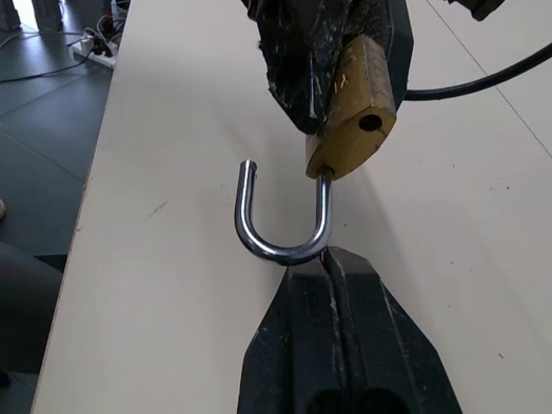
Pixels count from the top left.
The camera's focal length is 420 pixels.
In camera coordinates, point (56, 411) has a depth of 17 cm.
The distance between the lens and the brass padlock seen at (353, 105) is 8 cm.
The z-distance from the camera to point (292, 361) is 6 cm.
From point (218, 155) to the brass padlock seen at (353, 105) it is 22 cm.
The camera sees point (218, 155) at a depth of 29 cm.
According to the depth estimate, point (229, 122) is 32 cm from the camera.
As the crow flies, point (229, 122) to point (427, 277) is 18 cm.
